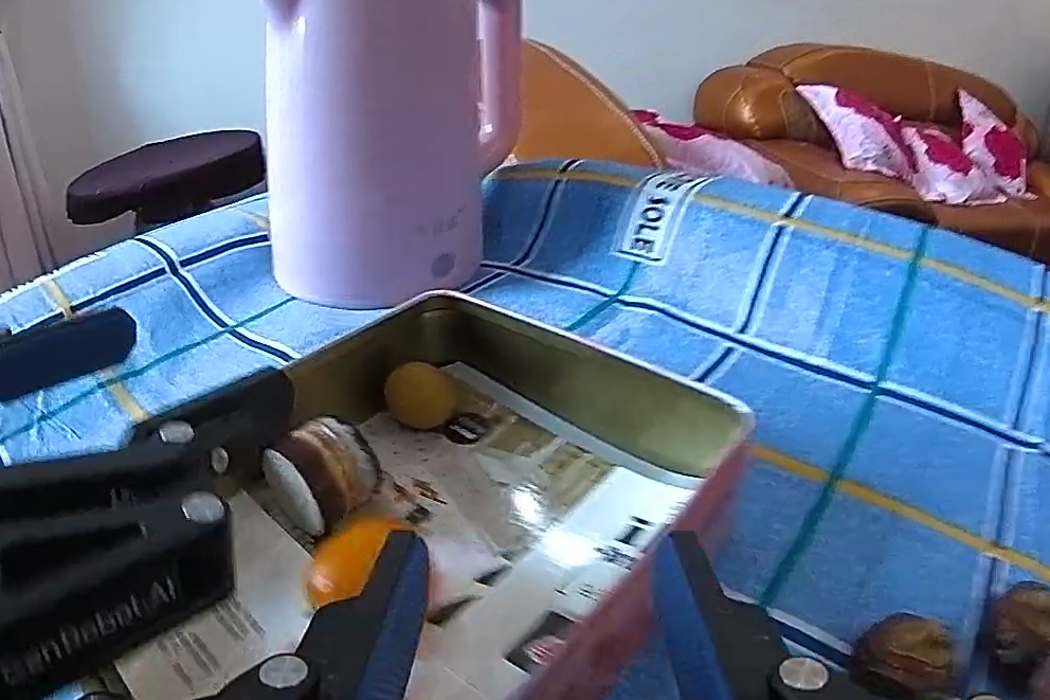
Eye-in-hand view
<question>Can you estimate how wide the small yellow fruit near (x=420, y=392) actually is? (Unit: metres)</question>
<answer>Around 0.030 m</answer>
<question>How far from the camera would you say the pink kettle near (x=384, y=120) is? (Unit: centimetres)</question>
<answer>Around 31.6 cm</answer>
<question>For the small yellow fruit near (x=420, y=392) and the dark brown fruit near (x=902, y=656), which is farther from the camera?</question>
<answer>The small yellow fruit</answer>
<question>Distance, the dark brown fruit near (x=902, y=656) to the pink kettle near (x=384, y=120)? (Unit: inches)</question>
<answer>Around 12.8 in</answer>
